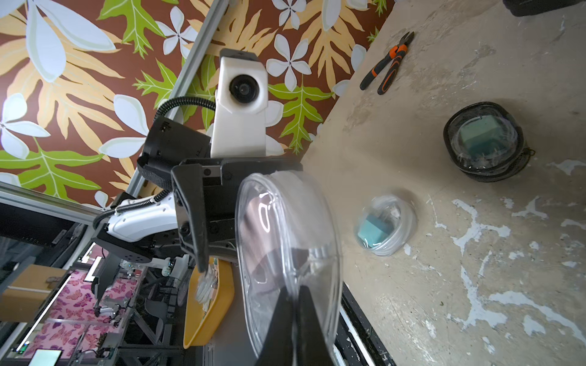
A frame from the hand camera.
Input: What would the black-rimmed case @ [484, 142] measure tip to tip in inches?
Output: 4.2 inches
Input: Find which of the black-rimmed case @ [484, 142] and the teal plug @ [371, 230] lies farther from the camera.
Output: The teal plug
